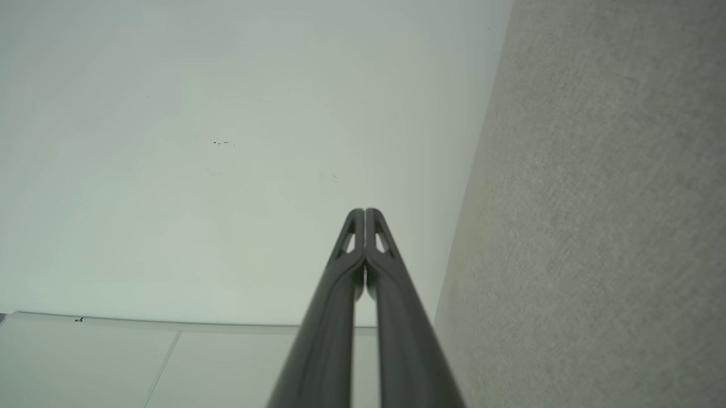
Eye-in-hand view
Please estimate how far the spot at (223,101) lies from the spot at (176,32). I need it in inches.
5.4 in
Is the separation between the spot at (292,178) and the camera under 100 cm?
yes
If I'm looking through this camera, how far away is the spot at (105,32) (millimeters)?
475 mm
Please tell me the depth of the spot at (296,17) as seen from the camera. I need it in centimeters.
47.0 cm
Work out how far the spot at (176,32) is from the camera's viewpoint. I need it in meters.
0.483 m
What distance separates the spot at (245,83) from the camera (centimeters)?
53.1 cm
